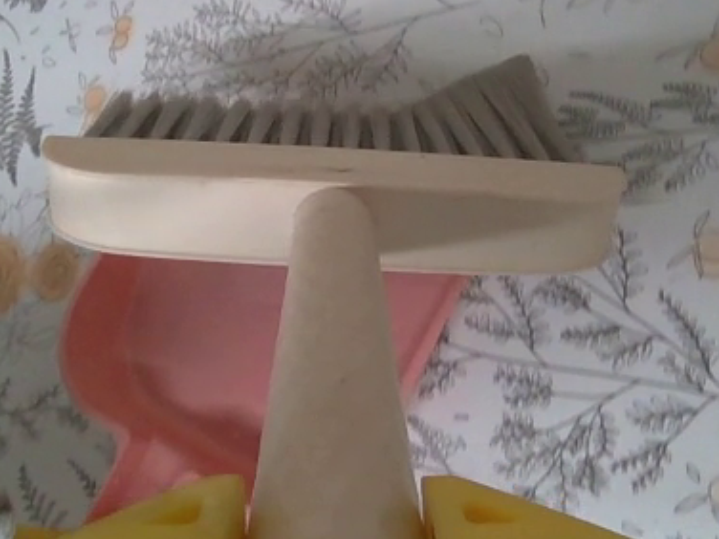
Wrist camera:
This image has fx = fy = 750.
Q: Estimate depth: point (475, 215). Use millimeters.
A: 190
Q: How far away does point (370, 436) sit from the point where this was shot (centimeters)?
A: 10.1
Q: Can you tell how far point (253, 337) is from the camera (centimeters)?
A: 27.9
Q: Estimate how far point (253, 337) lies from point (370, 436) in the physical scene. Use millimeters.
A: 183
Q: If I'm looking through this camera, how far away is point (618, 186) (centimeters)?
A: 19.3
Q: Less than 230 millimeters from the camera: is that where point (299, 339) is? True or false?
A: True.
